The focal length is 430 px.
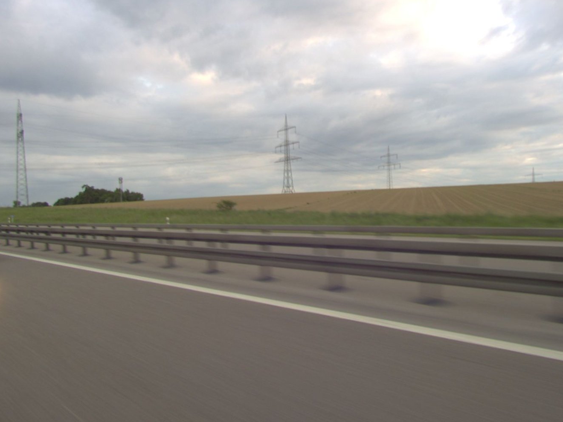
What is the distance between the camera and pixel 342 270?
769cm

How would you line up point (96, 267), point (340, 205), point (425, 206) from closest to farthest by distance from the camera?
point (96, 267)
point (425, 206)
point (340, 205)

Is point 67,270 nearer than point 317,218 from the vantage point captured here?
Yes

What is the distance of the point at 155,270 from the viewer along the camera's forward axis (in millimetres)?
11944

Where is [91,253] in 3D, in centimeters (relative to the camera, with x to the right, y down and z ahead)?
(-787, 170, 1799)

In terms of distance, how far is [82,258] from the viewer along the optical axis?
641 inches

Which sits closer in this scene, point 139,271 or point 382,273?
point 382,273

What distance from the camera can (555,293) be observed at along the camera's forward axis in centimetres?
541

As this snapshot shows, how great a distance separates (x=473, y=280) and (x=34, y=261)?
556 inches

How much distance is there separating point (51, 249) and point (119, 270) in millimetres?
10954

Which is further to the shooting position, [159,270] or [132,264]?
[132,264]

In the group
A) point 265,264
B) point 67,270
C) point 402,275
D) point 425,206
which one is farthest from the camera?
point 425,206

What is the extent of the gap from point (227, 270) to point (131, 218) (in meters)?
49.7

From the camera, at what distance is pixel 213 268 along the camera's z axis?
11780mm

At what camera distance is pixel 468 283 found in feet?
20.2

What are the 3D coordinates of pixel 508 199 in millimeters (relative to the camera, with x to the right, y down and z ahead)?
(38329, -1851, 70174)

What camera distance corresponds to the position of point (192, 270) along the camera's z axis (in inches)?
461

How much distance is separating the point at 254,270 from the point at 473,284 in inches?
245

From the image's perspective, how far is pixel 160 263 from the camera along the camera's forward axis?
1359cm

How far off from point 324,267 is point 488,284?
9.85 ft

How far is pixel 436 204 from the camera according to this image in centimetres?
6966

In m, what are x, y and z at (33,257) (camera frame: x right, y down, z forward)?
(-9.59, 1.74, 16.90)

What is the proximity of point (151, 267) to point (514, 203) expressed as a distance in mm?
61014
